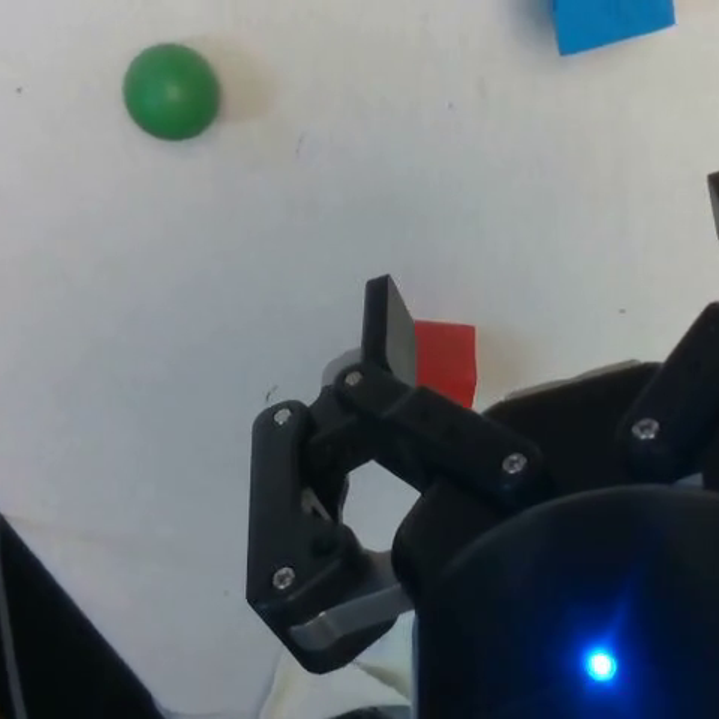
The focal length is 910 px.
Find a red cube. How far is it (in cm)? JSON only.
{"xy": [447, 361], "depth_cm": 51.4}
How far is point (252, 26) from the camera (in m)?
0.433
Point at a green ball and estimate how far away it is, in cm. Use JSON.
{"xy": [171, 90], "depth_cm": 41.3}
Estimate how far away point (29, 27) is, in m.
0.435
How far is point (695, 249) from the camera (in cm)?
50.8
